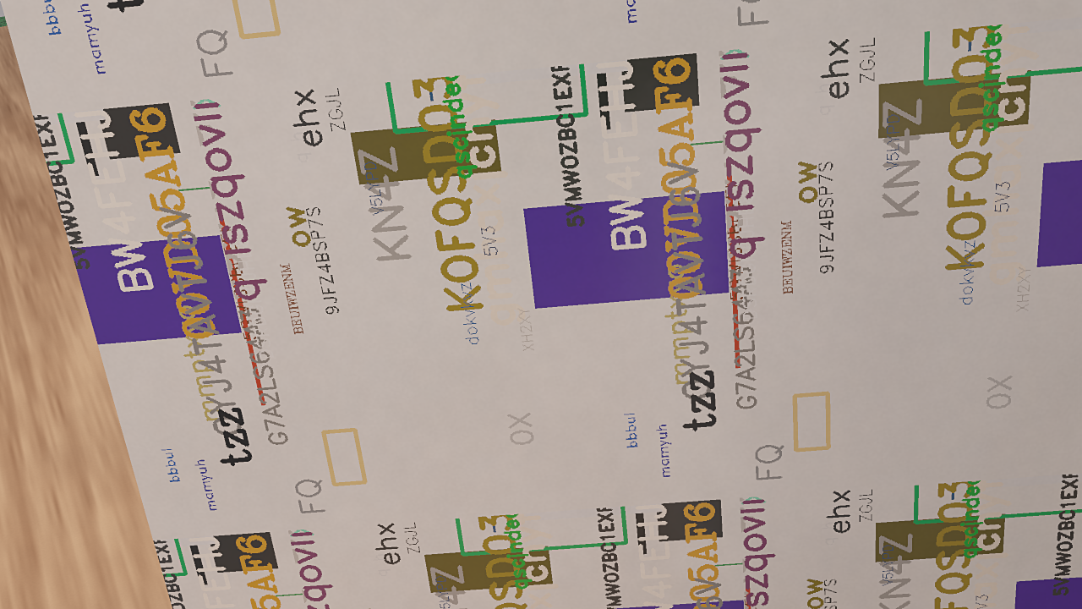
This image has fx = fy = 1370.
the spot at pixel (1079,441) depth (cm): 26.5
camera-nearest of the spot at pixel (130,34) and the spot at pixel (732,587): spot at pixel (130,34)
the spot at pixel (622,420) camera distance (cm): 26.5
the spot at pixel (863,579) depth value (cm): 28.1
